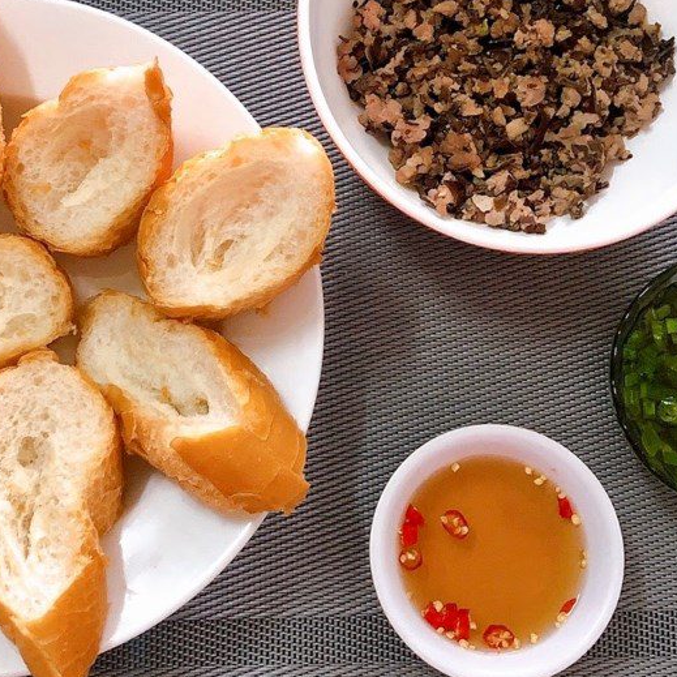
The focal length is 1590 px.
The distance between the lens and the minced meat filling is 540 mm.
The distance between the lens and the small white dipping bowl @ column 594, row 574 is 566 mm.
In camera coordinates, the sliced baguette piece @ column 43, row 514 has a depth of 524 mm.
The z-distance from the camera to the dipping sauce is 576 mm.
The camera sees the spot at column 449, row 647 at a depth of 564 mm.
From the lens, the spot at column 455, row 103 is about 538 mm away.
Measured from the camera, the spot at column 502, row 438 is 566 mm away.
